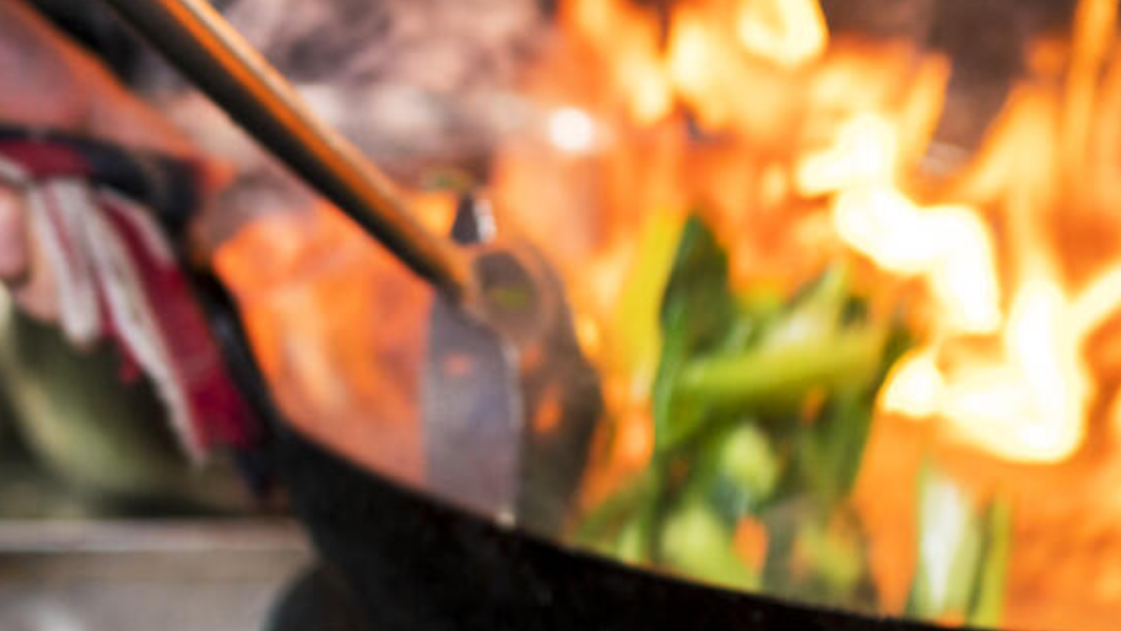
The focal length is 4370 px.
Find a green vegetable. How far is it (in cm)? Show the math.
Position in the image: (747, 422)
Endpoints: (704, 220), (770, 591)
Size in the image = √((770 − 704)² + (591 − 220)²) = 377 px
Physical size ≈ 11.1 cm
Depth = focal length × physical size ÷ size in the image = 4370 × 11.1 ÷ 377 = 128.7 cm
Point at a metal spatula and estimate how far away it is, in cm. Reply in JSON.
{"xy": [473, 275], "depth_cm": 130.6}
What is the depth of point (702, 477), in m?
1.29
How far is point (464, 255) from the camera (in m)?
1.30
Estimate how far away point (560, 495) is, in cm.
130.9
